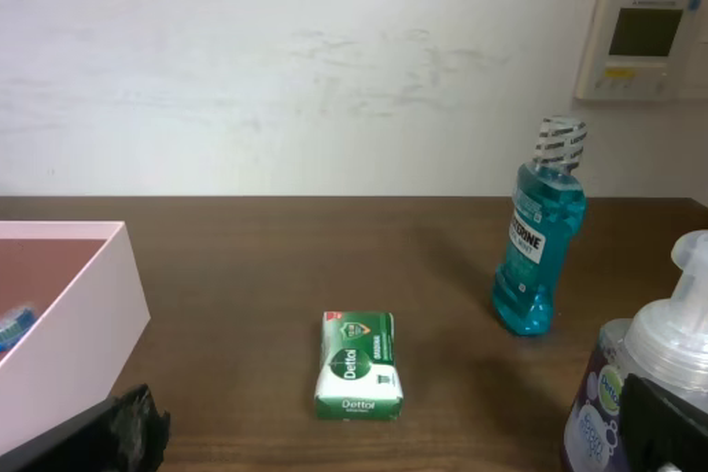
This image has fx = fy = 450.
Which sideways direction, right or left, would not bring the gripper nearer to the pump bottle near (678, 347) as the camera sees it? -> left
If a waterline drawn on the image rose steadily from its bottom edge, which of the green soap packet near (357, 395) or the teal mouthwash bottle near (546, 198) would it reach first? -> the green soap packet
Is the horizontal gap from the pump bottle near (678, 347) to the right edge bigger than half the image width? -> no
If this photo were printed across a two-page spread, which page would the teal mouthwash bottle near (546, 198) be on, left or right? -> right
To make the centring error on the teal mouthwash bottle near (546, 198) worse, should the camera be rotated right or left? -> left
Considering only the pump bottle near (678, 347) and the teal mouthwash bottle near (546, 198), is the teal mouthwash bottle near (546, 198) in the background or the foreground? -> the background
